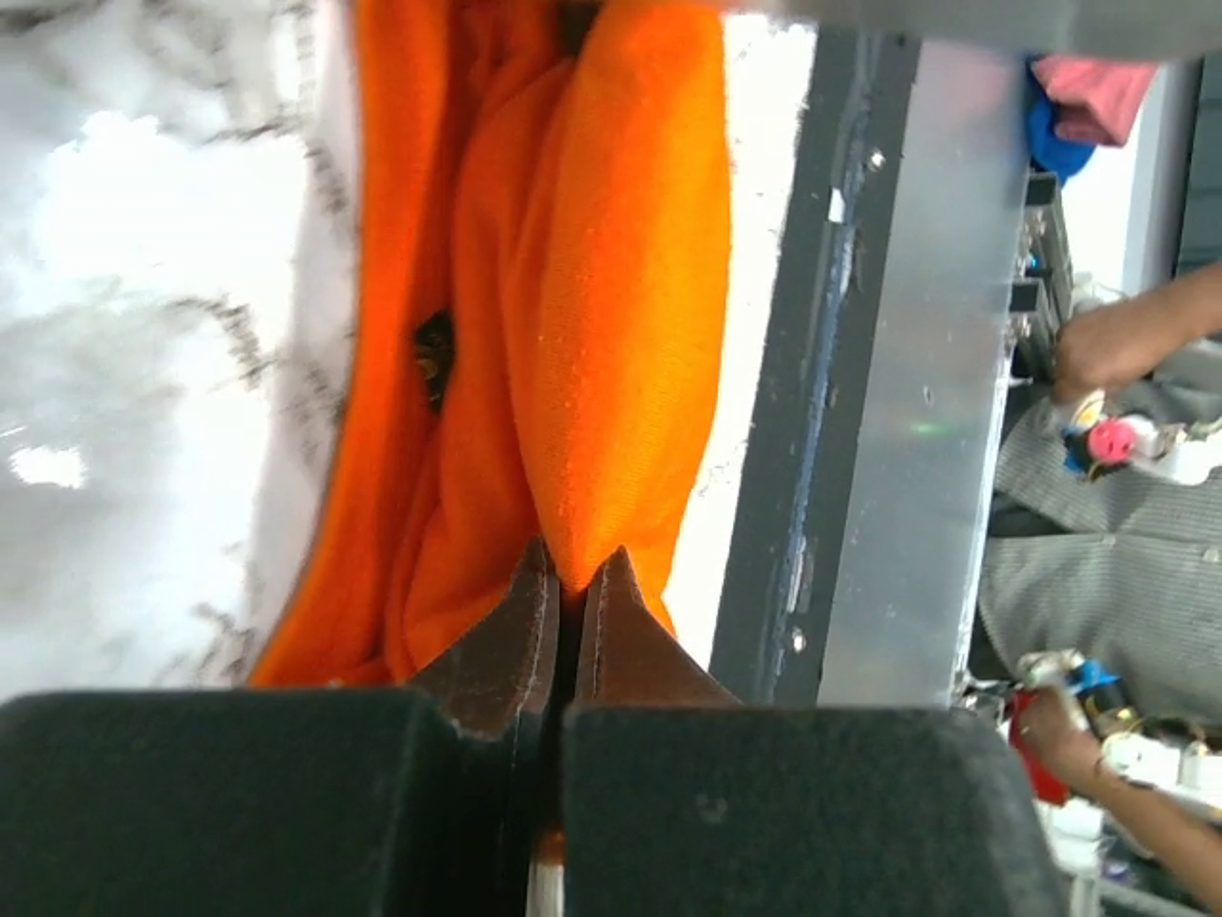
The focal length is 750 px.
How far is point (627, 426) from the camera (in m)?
0.121
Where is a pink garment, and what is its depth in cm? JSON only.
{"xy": [1096, 96], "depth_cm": 66.7}
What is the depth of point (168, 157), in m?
0.117
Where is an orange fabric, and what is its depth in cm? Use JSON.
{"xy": [548, 190], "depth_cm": 13.4}
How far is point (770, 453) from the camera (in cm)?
31.7
